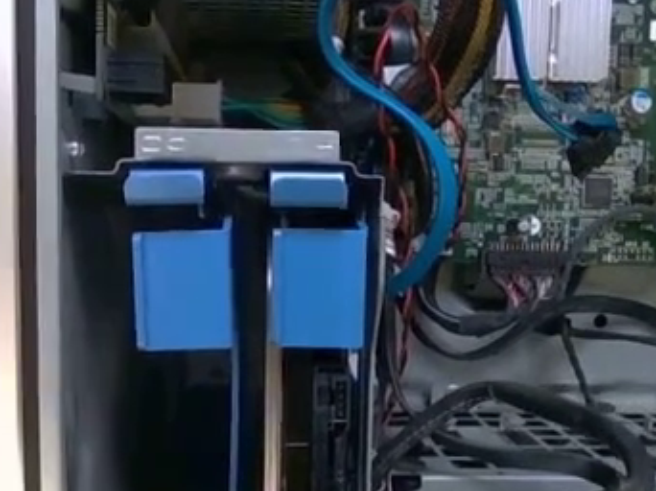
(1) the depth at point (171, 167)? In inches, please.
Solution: It's about 6.5 inches away.
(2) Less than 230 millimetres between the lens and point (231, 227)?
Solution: yes
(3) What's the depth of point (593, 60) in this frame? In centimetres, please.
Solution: Around 30.9 centimetres.
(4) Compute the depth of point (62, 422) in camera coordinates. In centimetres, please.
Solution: Approximately 15.4 centimetres.
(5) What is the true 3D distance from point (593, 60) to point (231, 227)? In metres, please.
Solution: Around 0.198 metres, point to point.
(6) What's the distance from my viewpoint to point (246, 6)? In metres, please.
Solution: Somewhere near 0.248 metres.
